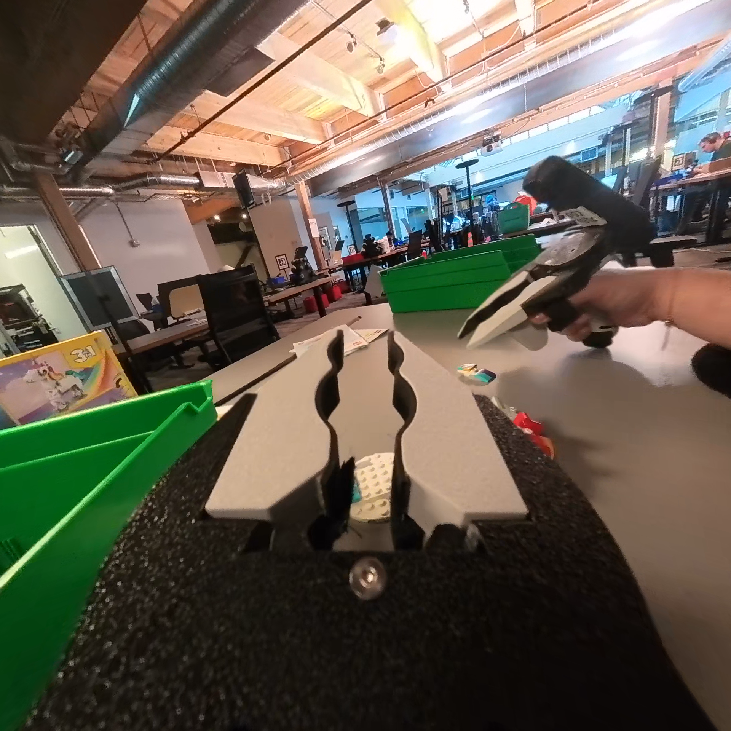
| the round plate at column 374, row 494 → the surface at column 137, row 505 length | 131 mm |
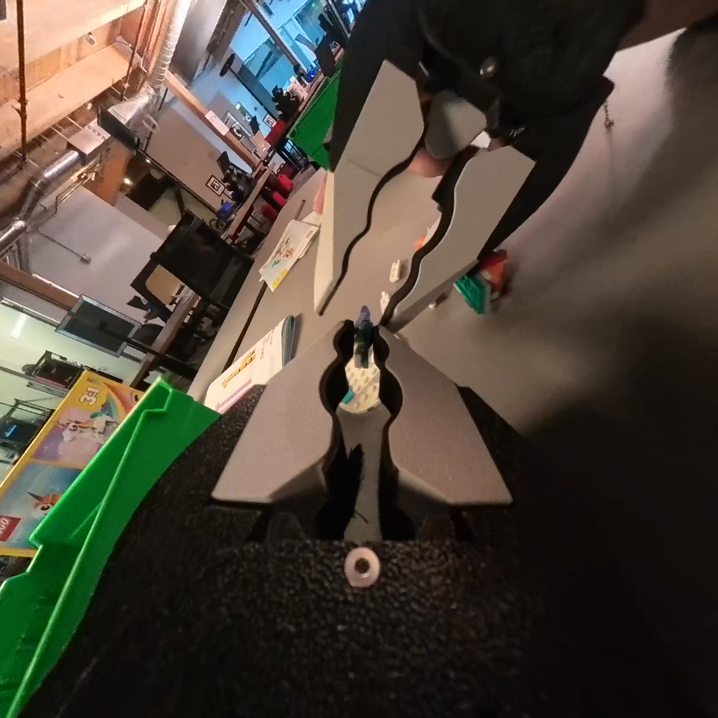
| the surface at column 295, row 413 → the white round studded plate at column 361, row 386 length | 119 mm |
